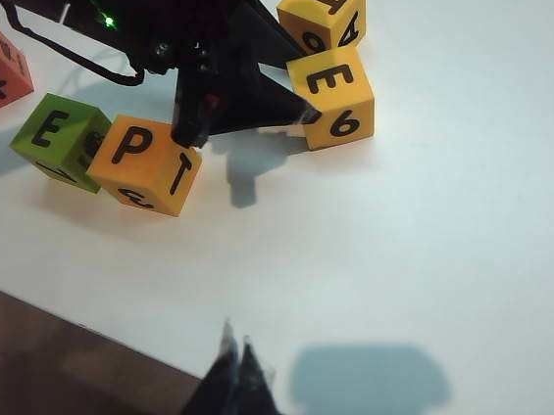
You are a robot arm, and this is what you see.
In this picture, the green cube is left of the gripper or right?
left
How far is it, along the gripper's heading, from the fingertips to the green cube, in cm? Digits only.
22
